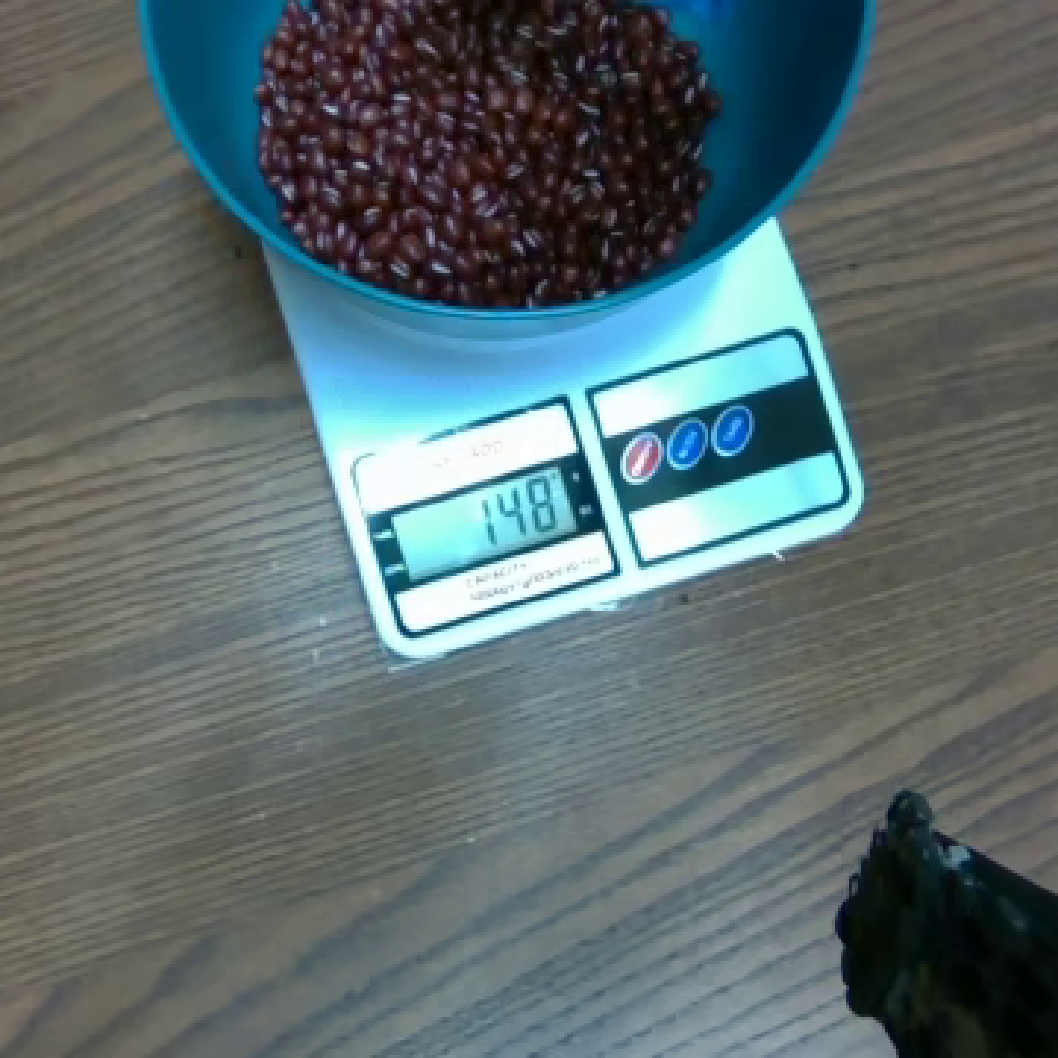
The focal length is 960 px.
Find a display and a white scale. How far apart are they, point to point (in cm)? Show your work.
Display: pixel (506, 515), depth ≈ 28.3 cm
White scale: pixel (577, 465), depth ≈ 28.4 cm
Gap across the image ≈ 2.6 cm
Depth gap = 28.4 − 28.3 = 0.1 cm
Total distance = √(gap across the image² + depth gap²) = √(2.6² + 0.1²) = 2.6 cm
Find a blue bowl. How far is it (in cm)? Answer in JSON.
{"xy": [786, 45], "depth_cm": 23.5}
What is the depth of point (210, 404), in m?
0.306
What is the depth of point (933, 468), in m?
0.301
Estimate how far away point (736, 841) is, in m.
0.287
